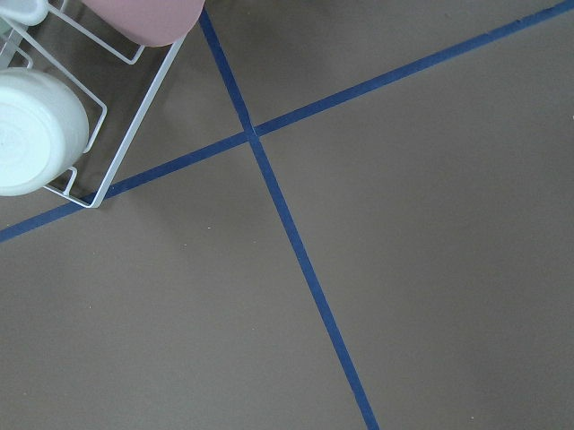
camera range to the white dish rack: 14 inches
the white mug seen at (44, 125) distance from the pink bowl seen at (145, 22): 4 inches
